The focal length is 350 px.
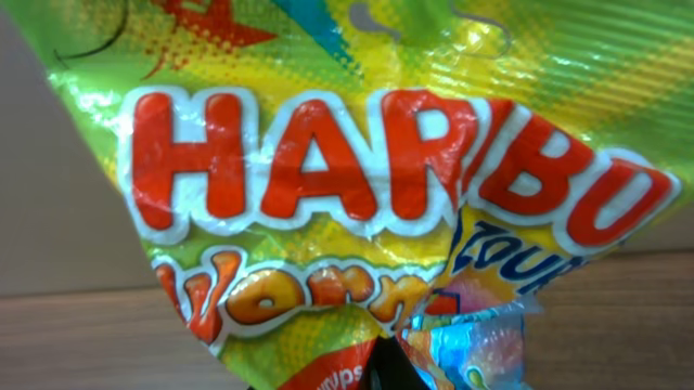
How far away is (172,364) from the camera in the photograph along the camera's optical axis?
0.28 metres

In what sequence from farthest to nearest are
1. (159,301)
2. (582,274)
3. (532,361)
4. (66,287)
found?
1. (66,287)
2. (159,301)
3. (582,274)
4. (532,361)

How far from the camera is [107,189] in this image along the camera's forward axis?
0.25 m

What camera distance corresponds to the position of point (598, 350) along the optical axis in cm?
22.8

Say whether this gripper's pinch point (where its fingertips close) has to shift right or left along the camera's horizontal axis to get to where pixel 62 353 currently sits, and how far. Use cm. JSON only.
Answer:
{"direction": "left", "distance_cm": 25.0}

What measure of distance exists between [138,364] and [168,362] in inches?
1.09

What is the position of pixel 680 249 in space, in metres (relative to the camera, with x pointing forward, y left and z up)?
(0.263, -0.254, -0.042)

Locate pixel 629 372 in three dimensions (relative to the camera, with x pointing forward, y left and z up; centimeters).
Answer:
(21.6, -17.7, -11.0)

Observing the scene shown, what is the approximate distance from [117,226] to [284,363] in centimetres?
27.9

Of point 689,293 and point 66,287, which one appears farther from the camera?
point 66,287

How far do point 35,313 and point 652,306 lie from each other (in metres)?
0.54

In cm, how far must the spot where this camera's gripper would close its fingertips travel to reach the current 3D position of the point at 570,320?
22.5

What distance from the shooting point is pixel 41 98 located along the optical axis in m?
0.20

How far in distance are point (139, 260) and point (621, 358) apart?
37.6 cm

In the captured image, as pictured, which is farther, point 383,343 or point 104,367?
point 104,367

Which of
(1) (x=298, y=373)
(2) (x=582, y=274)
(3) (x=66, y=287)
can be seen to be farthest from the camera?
(3) (x=66, y=287)

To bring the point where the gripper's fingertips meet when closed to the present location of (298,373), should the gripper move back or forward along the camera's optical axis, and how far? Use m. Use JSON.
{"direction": "back", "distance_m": 0.033}

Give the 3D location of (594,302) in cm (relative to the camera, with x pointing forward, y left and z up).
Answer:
(24.9, -18.0, -7.8)

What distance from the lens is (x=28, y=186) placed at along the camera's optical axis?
0.26 meters

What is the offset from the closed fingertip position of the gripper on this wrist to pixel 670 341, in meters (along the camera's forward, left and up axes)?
(0.128, -0.209, -0.060)

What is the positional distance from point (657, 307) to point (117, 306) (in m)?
0.45

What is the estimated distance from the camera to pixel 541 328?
0.800 feet

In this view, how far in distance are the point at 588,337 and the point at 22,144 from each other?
1.295 ft

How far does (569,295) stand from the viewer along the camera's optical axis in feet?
0.84

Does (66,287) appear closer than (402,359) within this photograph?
No

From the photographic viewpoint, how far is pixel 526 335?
9.56 inches

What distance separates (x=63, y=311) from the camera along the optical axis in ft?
1.13
